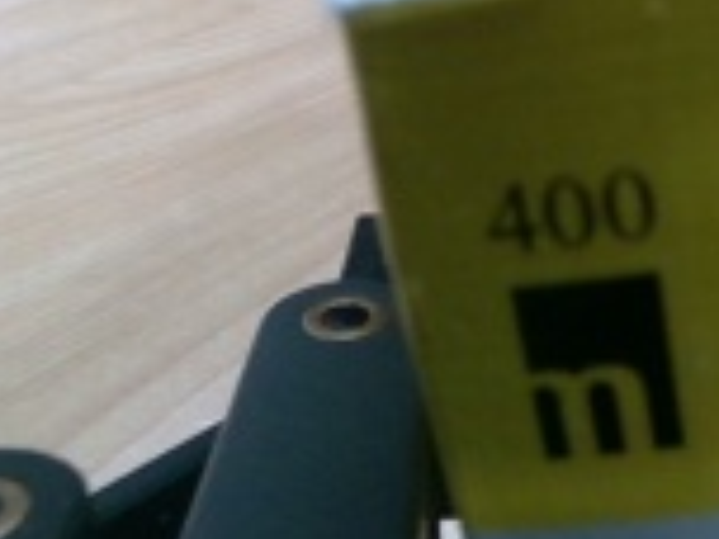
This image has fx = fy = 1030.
Pixel 167,508 is it farther from camera than pixel 163,224? Answer yes or no. Answer: no
Work out whether pixel 191,404 or pixel 380,361 is the more distant one. Answer: pixel 191,404
How far from the camera would you say pixel 215,144 is? [centimetres] Digits only. Answer: 32.8
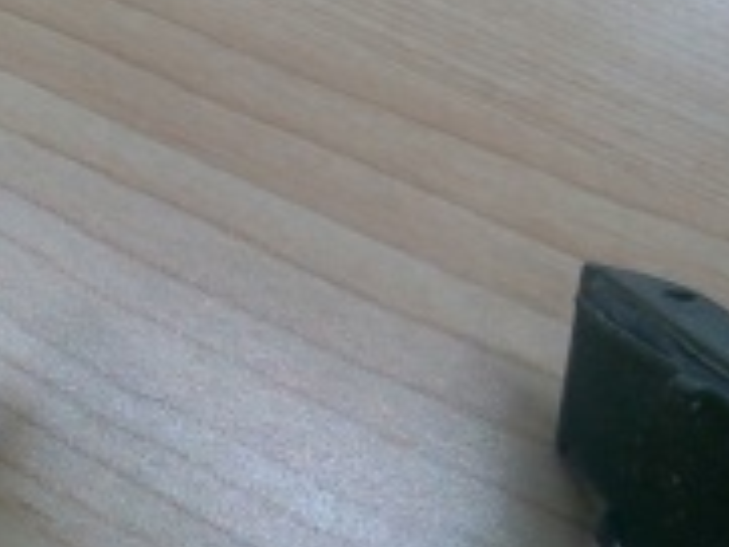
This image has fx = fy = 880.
Pixel 428,440 is it farther from camera than pixel 682,315? Answer yes or no. Answer: yes
Work out whether pixel 489,150 or pixel 428,536 is the more distant one. Answer: pixel 489,150
How far from the camera would you say pixel 513,376 is? [centimetres] Digits only. Answer: 12.0
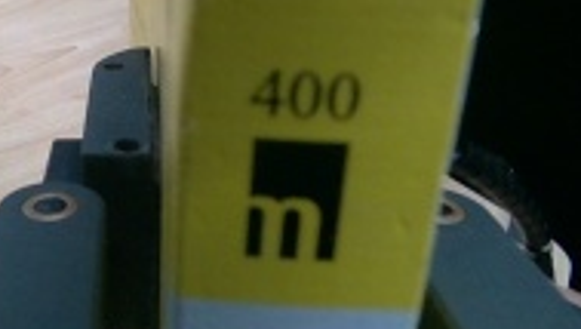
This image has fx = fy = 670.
Pixel 315,127 is it farther from camera than pixel 564,109? Answer yes or no. Answer: no
Work out whether pixel 542,63 or pixel 278,318 is the more distant one. Answer: pixel 542,63
How far from the camera would you say pixel 185,327 is? [centimetres] Digits only. Answer: 5.8
